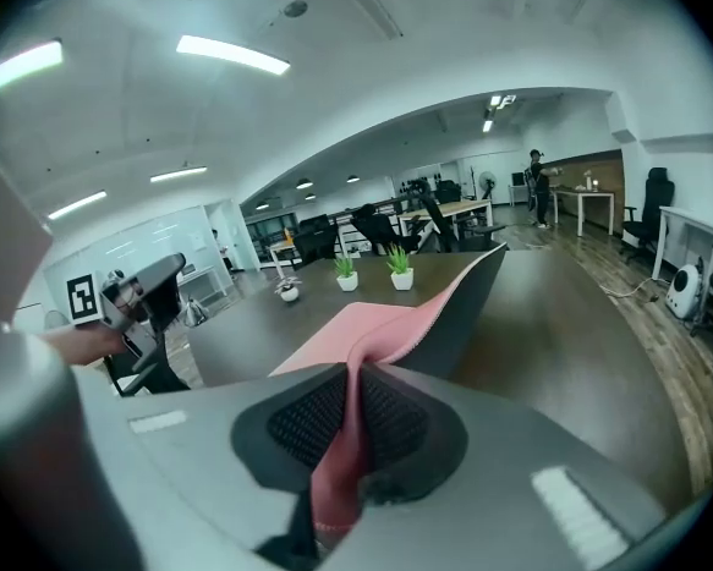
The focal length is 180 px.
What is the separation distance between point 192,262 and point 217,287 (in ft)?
2.806

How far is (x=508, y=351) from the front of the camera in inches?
9.36

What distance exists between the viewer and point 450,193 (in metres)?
2.936

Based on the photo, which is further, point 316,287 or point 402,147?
point 402,147

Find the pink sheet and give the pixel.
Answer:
(365, 330)

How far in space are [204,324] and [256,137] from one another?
4385 mm

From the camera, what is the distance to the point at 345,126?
7.212ft

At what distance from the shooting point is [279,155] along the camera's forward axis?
9.872 feet

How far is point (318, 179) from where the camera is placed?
4709mm

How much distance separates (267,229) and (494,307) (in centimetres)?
607.6

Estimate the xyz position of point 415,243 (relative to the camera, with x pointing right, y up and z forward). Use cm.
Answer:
(68.8, 48.2, 205.2)

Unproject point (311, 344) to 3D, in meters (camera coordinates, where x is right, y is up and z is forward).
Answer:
(-0.098, -0.129, 0.387)

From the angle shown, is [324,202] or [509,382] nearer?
[509,382]

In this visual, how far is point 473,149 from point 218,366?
5.505 m

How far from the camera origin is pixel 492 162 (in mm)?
3304

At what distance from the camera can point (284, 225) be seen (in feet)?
17.480

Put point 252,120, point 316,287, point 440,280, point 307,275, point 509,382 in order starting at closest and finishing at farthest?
point 509,382 → point 440,280 → point 316,287 → point 307,275 → point 252,120

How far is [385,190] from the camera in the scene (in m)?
4.400
